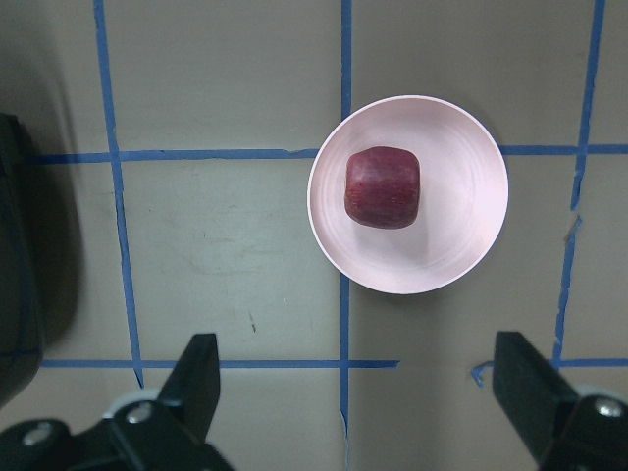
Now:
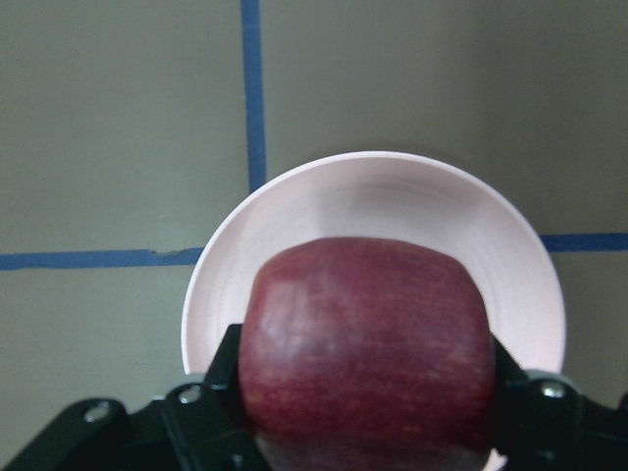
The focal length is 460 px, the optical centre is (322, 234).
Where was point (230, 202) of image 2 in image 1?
[330, 123]
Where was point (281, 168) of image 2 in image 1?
[359, 105]
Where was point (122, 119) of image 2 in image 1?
[272, 74]
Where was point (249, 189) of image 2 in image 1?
[341, 117]
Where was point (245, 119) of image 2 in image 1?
[341, 77]
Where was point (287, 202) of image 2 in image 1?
[365, 122]
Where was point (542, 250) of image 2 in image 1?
[497, 151]
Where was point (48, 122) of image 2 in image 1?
[230, 75]
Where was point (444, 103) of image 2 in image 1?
[450, 71]
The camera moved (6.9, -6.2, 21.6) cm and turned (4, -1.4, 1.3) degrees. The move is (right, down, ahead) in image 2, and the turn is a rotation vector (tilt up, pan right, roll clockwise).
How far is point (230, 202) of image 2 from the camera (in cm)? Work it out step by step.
Match in image 1: (330, 123)
Lens distortion: small
With the camera's turn undone = (330, 123) rotated by (-4, 1.4, -1.3) degrees = (339, 156)
Shift in x = 339 - 230 = 109 px
Pixels from centre = 339 - 322 = 17 px
Depth = (focal length * move right - pixels from centre * move ahead) / shift = (460 * 6.9 - 17 * 21.6) / 109 = (3174 - 367.2) / 109 = 2806.8 / 109 = 25.8 cm
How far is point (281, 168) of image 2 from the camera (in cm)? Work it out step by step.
Match in image 1: (359, 105)
Lens distortion: small
With the camera's turn undone = (359, 105) rotated by (-4, 1.4, -1.3) degrees = (367, 138)
Shift in x = 367 - 281 = 86 px
Pixels from centre = 367 - 322 = 45 px
Depth = (focal length * move right - pixels from centre * move ahead) / shift = (460 * 6.9 - 45 * 21.6) / 86 = (3174 - 972) / 86 = 2202 / 86 = 25.6 cm
